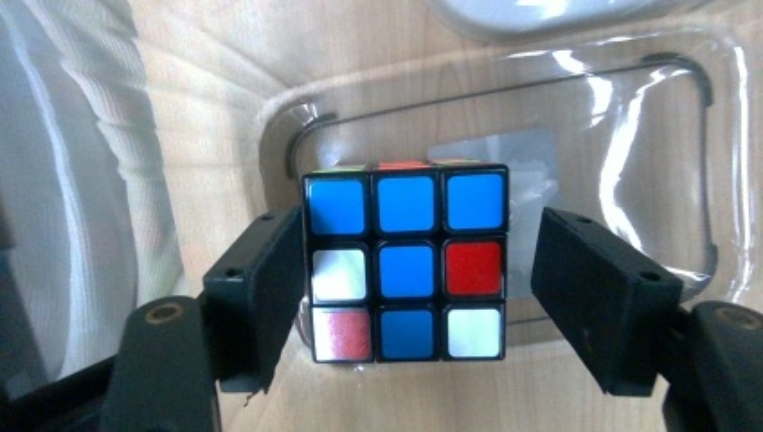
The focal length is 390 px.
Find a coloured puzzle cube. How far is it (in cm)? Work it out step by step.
Pixel: (405, 225)
Edges: (308, 264), (506, 259)
Apparent size = sqrt((506 - 308)^2 + (264 - 259)^2) = 198 px
Real size: about 4.6 cm
Distance = focal length * real size / apparent size = 390 * 4.6 / 198 = 9.1 cm
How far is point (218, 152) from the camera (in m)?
0.166
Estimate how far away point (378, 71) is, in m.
0.157
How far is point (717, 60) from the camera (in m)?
0.152
